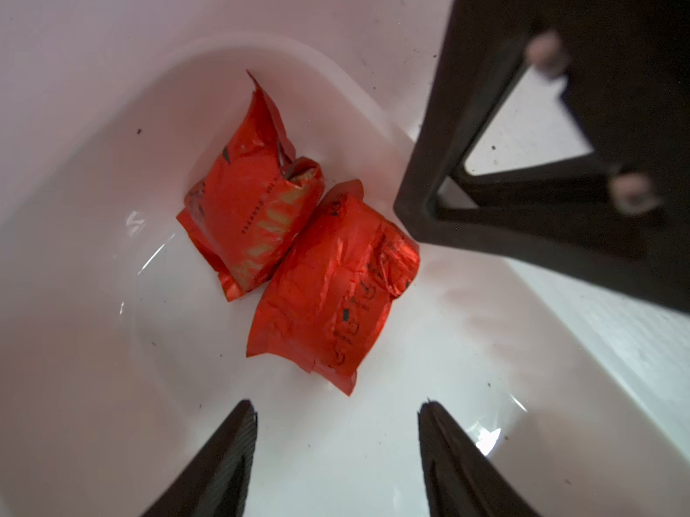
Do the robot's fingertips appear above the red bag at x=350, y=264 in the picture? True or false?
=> False
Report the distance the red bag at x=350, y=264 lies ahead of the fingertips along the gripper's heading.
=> 0.033 m
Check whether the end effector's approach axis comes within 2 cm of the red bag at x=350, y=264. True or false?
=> False
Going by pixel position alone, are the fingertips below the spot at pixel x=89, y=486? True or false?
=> False
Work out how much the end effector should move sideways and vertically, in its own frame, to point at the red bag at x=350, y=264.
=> 0.006 m right, then 0.035 m up
